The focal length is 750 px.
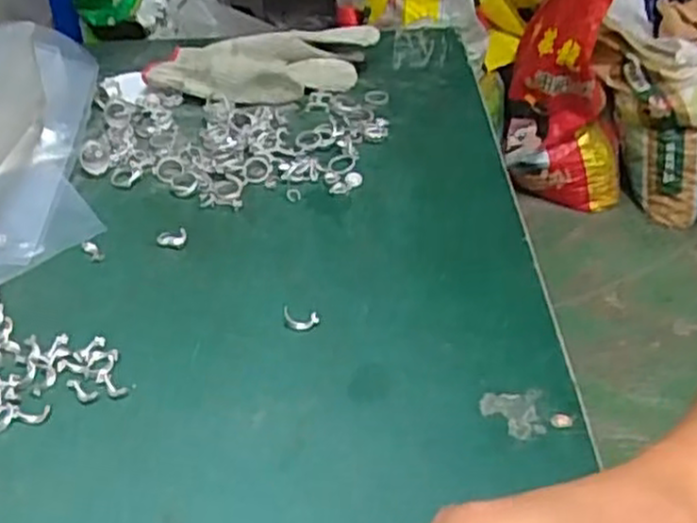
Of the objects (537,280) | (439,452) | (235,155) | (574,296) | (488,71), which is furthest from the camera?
(488,71)

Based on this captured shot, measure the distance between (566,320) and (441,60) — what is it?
911 millimetres

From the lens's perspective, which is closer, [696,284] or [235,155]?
[235,155]

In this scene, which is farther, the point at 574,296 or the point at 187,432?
the point at 574,296

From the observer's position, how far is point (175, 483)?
1.166ft

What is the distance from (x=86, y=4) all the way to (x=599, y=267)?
1247 mm

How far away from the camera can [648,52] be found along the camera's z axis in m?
1.627

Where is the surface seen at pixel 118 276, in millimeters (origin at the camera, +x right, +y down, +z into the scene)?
(-149, 10, 473)

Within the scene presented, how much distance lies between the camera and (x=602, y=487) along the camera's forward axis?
229 millimetres

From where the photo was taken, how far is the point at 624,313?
1516mm

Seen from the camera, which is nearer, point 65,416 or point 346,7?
point 65,416

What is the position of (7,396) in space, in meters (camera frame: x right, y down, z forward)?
(-0.187, 0.074, 0.393)

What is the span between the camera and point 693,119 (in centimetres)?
164.8

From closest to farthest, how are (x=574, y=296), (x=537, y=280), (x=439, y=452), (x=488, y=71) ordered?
(x=439, y=452)
(x=537, y=280)
(x=574, y=296)
(x=488, y=71)

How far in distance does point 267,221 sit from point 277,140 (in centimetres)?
9.7

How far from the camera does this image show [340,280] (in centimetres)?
46.5

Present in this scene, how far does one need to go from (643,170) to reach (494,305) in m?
1.400

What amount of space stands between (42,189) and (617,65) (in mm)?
1391

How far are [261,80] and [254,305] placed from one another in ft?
0.819

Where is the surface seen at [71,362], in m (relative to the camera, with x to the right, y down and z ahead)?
(-0.158, 0.058, 0.413)

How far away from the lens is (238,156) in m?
0.562

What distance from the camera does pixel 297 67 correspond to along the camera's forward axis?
2.104 ft

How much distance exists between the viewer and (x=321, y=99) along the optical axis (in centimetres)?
63.8
